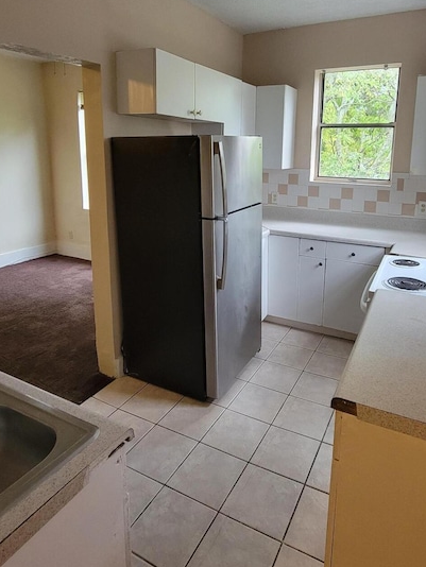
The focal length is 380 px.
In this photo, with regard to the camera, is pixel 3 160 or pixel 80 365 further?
pixel 3 160

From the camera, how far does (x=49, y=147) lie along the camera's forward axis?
4997 millimetres

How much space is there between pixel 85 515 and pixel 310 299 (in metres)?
2.32

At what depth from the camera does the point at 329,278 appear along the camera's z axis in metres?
2.82

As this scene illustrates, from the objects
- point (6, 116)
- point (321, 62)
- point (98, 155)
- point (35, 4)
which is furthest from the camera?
point (6, 116)

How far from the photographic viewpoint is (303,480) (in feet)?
6.24

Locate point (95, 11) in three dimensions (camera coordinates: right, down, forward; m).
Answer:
(-0.63, -1.47, 1.88)

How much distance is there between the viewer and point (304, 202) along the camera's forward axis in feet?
10.6

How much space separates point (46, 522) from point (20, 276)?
4240mm

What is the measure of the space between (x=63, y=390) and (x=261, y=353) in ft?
4.31

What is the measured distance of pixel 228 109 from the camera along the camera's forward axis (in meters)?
2.69

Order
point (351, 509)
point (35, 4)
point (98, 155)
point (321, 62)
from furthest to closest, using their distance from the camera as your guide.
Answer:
point (321, 62) > point (98, 155) > point (35, 4) > point (351, 509)

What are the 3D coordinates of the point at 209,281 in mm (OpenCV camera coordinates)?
(-7, -29, 2118)

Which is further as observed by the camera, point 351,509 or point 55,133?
point 55,133

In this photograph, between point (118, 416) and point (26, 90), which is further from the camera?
point (26, 90)

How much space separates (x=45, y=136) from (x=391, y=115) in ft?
14.0

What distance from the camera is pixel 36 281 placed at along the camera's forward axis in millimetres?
4426

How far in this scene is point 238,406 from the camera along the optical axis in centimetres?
239

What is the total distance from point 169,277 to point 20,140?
3710 mm

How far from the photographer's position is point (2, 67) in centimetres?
431

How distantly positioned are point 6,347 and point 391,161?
10.7 ft

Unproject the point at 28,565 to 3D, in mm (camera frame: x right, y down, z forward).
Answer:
(-325, 493, 830)

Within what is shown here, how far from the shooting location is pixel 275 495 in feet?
6.05
